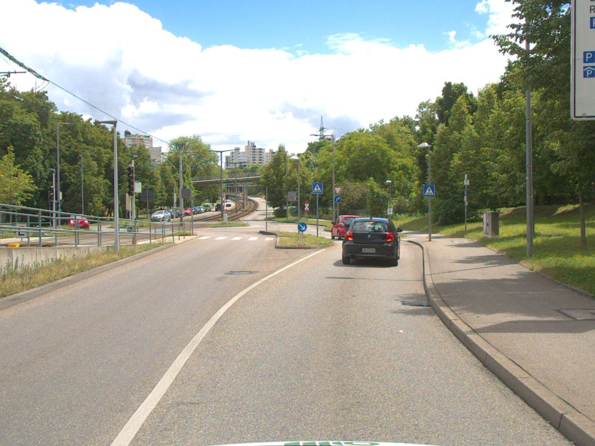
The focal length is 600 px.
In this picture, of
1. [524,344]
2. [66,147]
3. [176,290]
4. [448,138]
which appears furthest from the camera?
[66,147]

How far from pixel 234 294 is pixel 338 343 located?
446 centimetres

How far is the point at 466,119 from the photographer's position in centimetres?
4444

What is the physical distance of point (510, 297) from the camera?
406 inches

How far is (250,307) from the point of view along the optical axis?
9.95 meters

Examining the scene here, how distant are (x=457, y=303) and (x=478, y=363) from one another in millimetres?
3520

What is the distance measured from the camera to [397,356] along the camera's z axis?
6774mm

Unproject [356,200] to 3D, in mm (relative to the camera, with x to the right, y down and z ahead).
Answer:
(6858, -2443, 69667)

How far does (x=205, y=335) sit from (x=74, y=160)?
75407mm

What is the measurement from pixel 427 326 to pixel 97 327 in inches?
180

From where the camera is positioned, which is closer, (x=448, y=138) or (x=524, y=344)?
(x=524, y=344)

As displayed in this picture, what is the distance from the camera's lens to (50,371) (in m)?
6.07

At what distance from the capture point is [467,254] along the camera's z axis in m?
20.7

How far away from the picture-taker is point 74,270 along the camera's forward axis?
1413 cm

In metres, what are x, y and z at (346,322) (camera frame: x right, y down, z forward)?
(0.71, 1.38, 8.76)

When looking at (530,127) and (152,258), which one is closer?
(530,127)

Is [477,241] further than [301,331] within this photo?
Yes

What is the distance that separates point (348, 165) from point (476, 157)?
41.6m

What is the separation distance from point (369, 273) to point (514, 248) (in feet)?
24.9

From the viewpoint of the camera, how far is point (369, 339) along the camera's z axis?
7635 millimetres

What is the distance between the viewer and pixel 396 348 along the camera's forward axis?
7153 millimetres

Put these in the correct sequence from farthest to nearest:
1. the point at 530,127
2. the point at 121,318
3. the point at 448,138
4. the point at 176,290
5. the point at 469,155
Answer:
the point at 448,138 → the point at 469,155 → the point at 530,127 → the point at 176,290 → the point at 121,318

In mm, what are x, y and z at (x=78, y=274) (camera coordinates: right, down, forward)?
(-5029, 1126, 13826)
